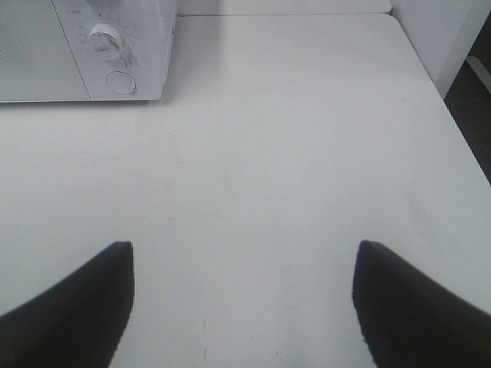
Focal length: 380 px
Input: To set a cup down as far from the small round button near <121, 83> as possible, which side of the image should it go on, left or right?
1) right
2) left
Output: 1)
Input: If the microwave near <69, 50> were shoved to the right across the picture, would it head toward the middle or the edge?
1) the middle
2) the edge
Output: 1)
